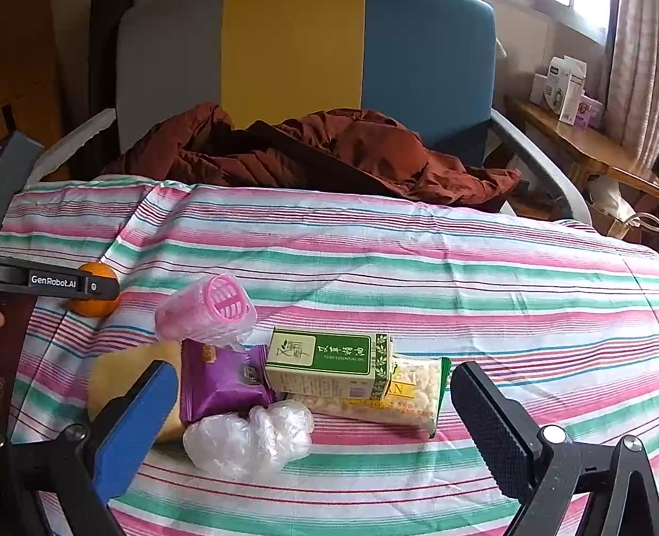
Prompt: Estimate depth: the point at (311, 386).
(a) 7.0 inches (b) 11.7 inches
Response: a

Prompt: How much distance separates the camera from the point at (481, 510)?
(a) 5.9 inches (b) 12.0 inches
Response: a

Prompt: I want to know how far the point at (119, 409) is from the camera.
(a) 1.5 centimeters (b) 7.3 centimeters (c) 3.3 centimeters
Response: b

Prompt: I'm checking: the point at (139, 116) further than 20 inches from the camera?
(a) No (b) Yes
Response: b

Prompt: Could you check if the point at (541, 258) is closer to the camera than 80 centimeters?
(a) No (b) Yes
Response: b

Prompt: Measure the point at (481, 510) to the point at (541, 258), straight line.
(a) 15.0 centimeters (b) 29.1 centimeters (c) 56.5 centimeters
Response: b

